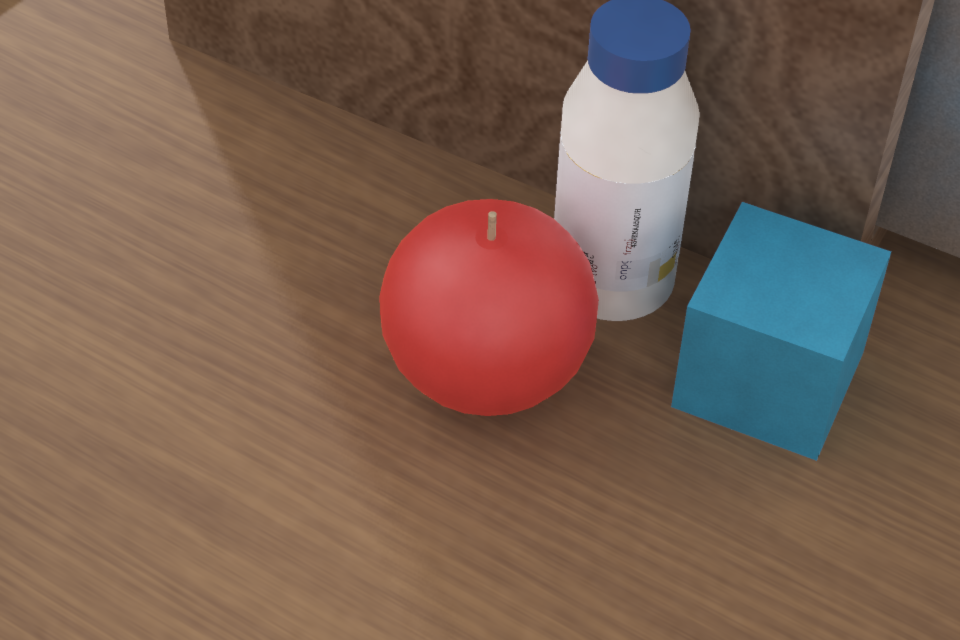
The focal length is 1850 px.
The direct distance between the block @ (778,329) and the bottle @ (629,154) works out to 7.0cm.
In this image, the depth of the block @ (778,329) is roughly 55.7cm.
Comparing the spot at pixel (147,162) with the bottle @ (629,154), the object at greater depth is the spot at pixel (147,162).
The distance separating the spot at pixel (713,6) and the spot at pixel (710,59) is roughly 2.1cm.
